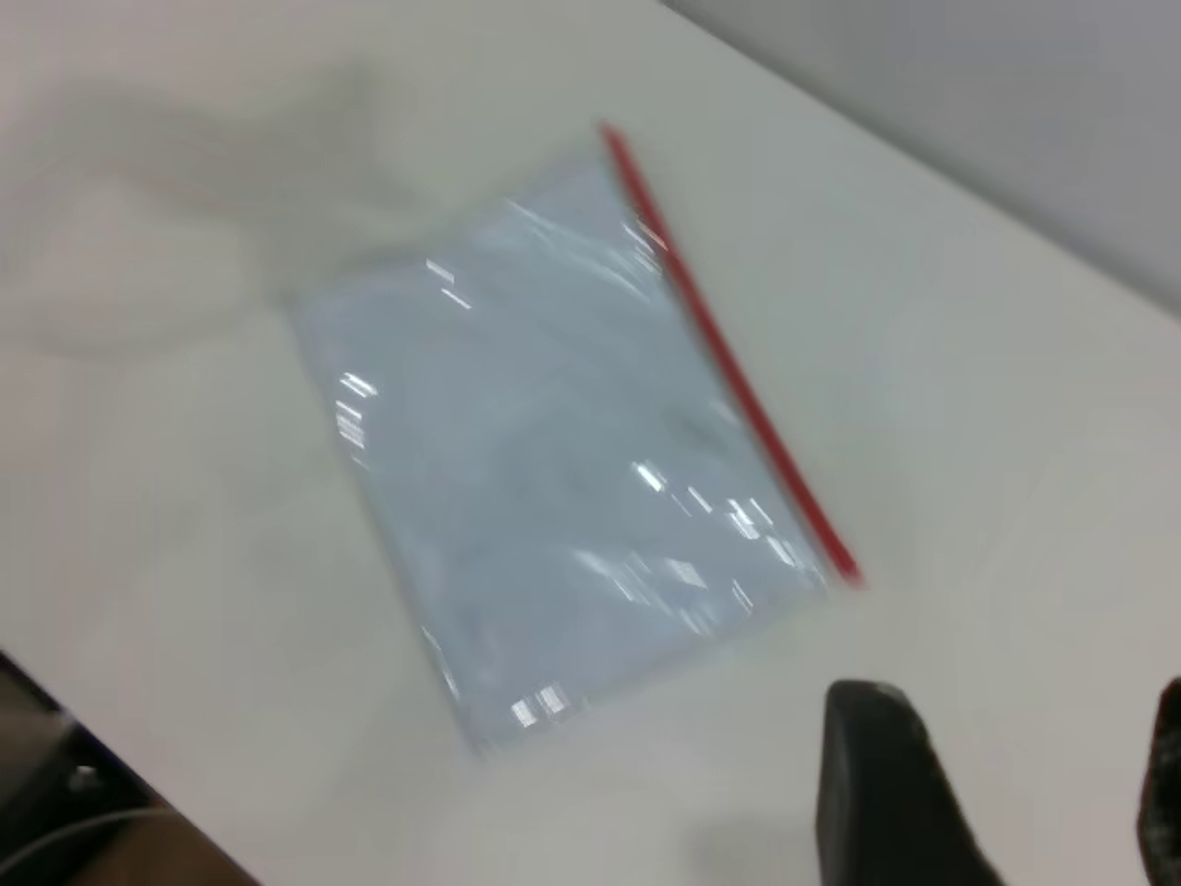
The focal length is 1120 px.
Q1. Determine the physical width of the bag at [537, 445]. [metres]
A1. The physical width of the bag at [537, 445] comes out to 0.230 m.

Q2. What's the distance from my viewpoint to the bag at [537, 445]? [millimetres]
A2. Measured from the camera, the bag at [537, 445] is 660 mm away.

